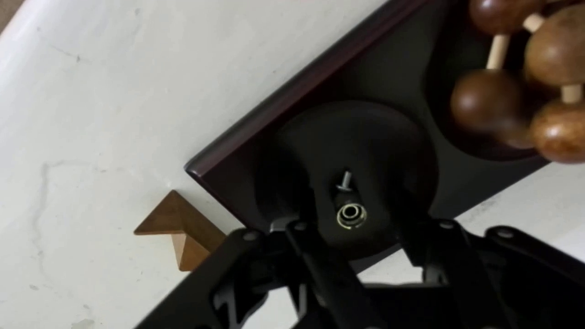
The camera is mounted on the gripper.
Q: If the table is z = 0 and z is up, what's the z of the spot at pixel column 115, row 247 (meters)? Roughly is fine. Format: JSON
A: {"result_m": 0.00}
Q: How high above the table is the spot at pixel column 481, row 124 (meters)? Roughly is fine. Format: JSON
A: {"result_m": 0.03}
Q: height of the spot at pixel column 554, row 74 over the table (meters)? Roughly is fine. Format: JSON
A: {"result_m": 0.05}
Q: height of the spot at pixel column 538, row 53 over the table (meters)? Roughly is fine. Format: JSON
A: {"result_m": 0.05}
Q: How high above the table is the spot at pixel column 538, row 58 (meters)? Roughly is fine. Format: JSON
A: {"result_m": 0.05}
